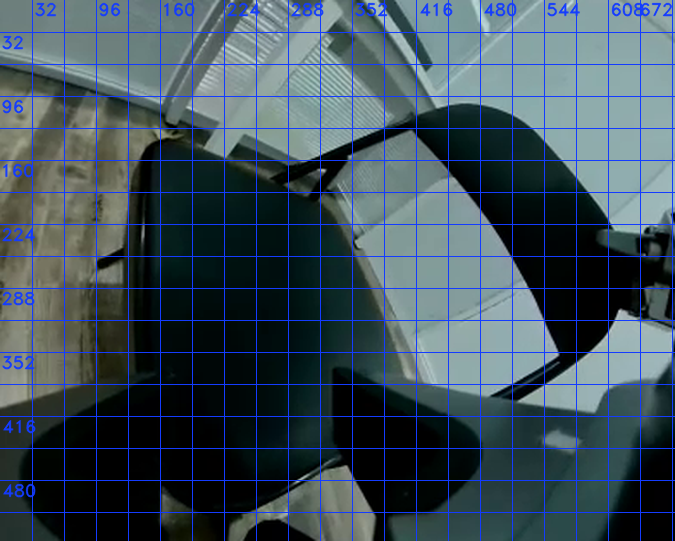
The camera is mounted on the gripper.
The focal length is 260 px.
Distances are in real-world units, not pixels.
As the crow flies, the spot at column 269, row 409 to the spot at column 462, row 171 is 17.0 inches.
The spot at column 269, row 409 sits 7.4 inches from the camera.
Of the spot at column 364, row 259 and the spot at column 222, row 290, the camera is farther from the spot at column 364, row 259.
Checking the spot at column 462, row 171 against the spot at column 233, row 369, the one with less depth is the spot at column 233, row 369.
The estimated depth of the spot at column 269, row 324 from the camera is 9.1 inches.
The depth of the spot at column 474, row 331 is 53.9 inches.
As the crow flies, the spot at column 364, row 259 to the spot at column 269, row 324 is 56.3 inches.
